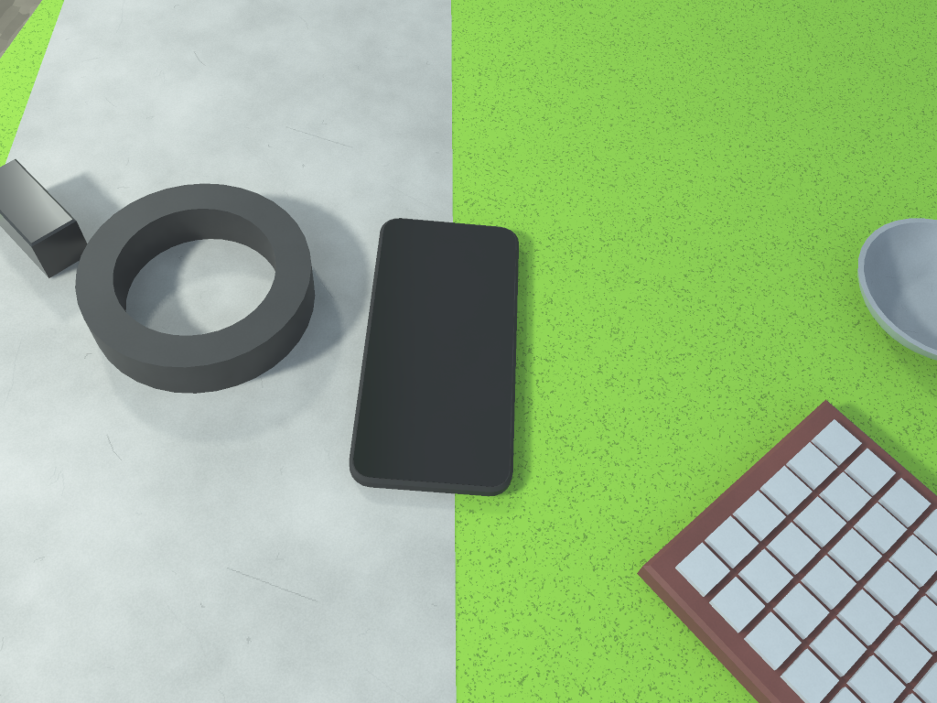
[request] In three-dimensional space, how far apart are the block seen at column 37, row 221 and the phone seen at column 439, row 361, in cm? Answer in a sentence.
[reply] The distance is about 20.6 cm.
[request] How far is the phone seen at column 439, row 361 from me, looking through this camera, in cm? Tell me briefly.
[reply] Maybe 41.9 cm.
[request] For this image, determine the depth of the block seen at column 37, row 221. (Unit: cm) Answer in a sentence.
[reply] The block seen at column 37, row 221 sits about 42.2 cm away.
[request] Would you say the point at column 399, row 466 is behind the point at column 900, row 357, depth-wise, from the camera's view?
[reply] no
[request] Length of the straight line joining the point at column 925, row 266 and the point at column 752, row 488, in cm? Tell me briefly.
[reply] Just about 18.6 cm.
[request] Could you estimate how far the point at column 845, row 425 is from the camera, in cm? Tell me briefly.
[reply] About 41.0 cm from the camera.
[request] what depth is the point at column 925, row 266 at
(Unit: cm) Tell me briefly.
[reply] About 47.7 cm from the camera.
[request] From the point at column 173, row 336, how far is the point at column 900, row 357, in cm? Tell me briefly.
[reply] ~36.3 cm
